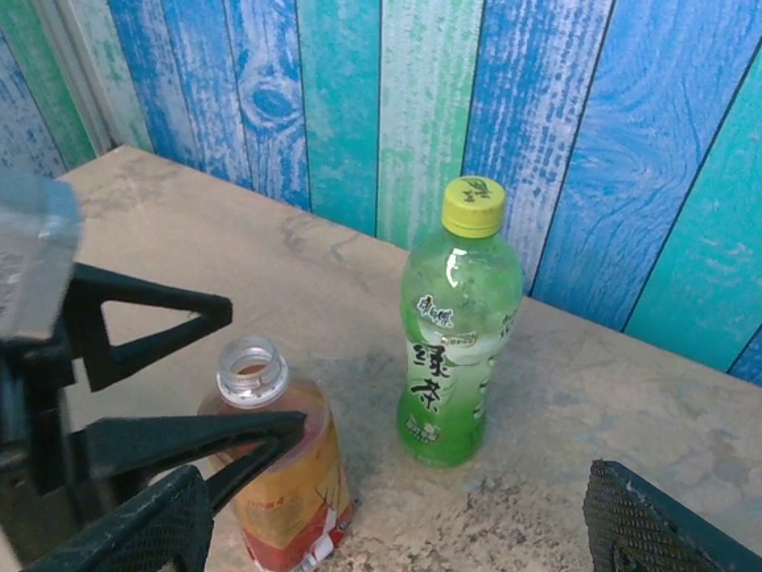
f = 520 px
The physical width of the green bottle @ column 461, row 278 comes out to 0.06 meters.
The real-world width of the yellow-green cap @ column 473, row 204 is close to 0.03 meters.
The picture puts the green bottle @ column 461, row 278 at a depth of 0.26 meters.
